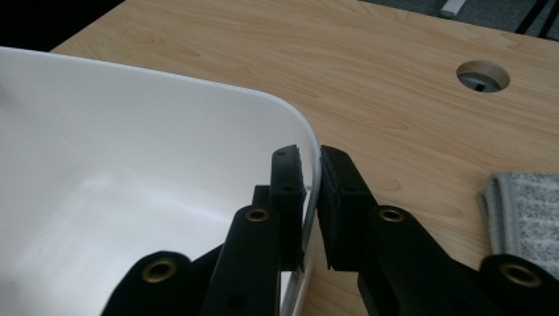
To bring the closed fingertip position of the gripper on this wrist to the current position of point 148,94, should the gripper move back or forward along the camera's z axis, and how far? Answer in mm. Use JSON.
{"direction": "forward", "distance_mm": 62}

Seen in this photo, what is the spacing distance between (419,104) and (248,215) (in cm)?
27.5

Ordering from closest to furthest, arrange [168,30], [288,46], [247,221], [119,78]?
[247,221]
[119,78]
[288,46]
[168,30]

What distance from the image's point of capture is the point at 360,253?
0.078 m

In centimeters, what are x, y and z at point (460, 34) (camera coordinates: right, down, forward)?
(21.7, -14.7, 33.9)

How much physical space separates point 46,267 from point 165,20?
1.214ft

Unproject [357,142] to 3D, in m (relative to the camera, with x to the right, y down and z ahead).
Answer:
(0.075, -0.014, 0.274)

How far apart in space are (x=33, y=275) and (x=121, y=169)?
0.345ft

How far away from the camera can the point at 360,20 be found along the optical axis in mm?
379

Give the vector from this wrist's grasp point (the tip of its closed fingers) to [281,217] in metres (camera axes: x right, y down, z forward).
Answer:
(-0.008, 0.009, -0.036)

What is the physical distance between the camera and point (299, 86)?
326 mm

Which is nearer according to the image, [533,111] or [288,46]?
[533,111]

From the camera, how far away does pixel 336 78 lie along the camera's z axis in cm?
32.5

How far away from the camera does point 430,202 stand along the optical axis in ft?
0.767

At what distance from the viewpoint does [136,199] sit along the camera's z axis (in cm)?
25.4

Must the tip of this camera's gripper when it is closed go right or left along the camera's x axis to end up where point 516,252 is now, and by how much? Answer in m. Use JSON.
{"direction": "right", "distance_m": 0.142}

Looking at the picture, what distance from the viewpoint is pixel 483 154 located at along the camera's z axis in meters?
0.251

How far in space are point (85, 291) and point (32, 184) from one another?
9.9 cm

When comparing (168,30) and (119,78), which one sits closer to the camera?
(119,78)

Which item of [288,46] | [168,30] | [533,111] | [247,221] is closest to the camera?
[247,221]

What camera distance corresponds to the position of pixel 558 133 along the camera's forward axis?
0.253m

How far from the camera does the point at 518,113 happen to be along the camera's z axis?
0.885ft

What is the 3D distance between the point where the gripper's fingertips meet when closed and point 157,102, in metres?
0.113

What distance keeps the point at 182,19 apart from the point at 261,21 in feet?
0.425

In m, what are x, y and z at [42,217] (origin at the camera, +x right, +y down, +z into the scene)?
(-0.203, 0.052, 0.244)

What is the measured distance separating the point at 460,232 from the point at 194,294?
22.5 cm

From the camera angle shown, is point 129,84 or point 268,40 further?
point 268,40
